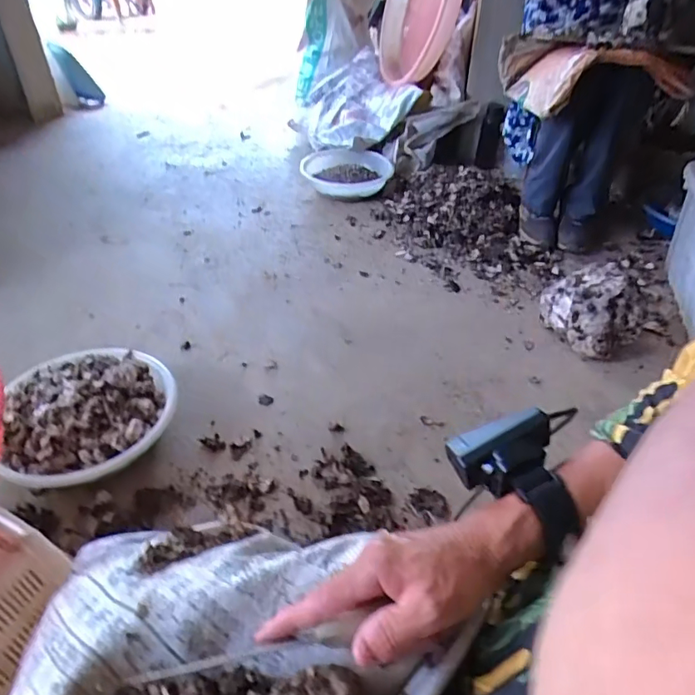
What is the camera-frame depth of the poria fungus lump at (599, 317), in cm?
114.9
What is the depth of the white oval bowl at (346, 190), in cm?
176.5
